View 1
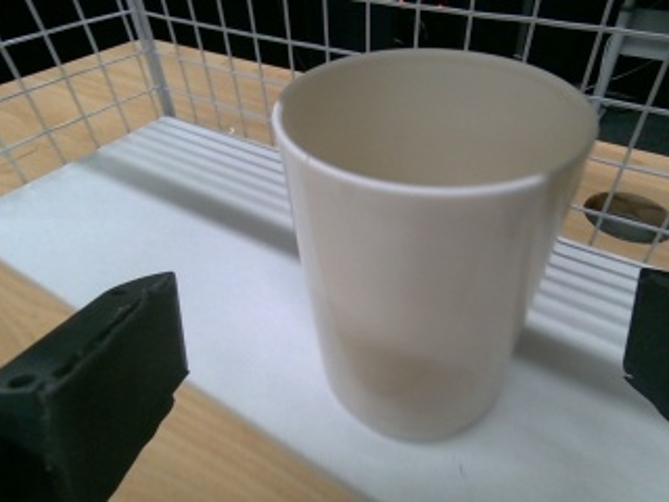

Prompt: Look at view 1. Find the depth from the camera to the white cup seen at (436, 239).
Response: 8.4 cm

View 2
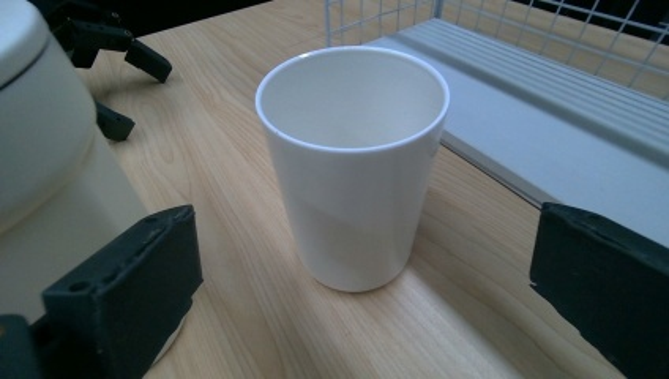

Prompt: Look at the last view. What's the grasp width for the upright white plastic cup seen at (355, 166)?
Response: 6.3 cm

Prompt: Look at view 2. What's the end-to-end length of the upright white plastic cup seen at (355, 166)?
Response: 11.3 cm

